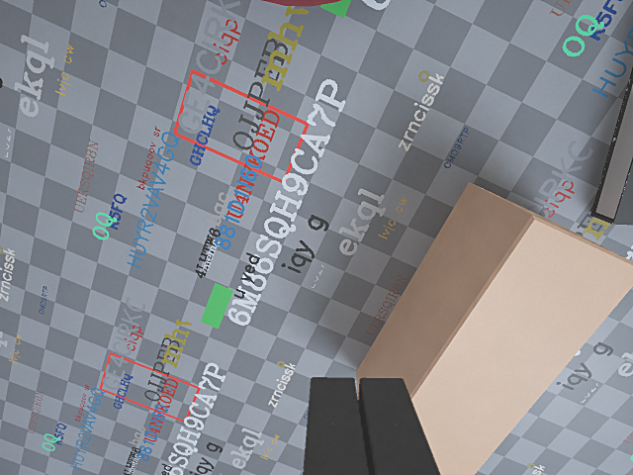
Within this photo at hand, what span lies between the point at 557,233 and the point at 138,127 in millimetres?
237

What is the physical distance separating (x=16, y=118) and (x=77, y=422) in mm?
251

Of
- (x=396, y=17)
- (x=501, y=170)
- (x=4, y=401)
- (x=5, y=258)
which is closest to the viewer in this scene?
(x=396, y=17)

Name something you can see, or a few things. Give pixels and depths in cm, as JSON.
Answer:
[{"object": "block", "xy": [493, 323], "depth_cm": 16.6}]

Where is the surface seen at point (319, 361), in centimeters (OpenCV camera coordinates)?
(0.3, 9.5, 27.6)

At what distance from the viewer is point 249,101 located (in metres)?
0.219

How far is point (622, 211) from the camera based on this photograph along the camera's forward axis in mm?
206

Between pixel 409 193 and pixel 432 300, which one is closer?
pixel 432 300

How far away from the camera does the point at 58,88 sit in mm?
223

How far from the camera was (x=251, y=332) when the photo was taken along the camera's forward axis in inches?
10.70

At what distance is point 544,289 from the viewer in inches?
6.27

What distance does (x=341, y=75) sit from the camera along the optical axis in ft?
0.691

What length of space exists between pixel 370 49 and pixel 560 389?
27.6cm

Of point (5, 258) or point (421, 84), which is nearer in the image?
point (421, 84)

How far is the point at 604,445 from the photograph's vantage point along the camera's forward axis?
28.5cm

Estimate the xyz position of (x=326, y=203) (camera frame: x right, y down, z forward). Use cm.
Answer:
(0.7, -2.2, 23.6)

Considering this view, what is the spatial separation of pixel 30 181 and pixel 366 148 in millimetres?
227

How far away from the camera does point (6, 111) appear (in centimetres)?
23.0
